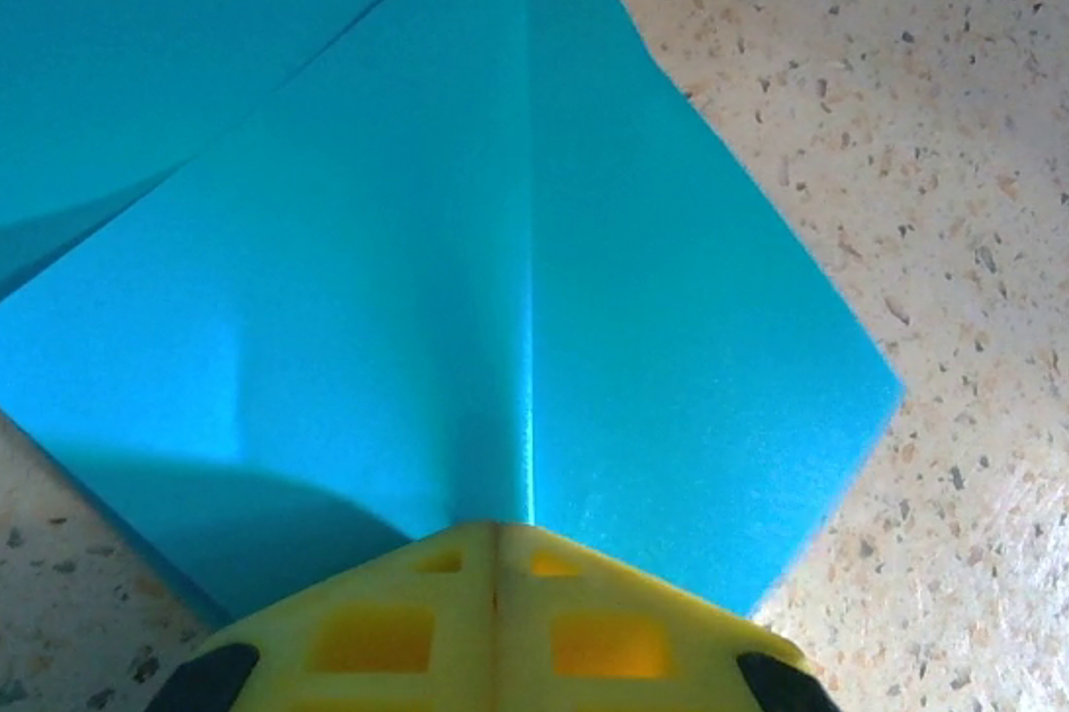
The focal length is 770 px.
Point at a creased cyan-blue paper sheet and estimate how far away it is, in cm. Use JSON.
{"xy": [472, 280], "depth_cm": 10.0}
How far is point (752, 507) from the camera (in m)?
0.112
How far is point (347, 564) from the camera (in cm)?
8.9
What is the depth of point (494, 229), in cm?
10.2
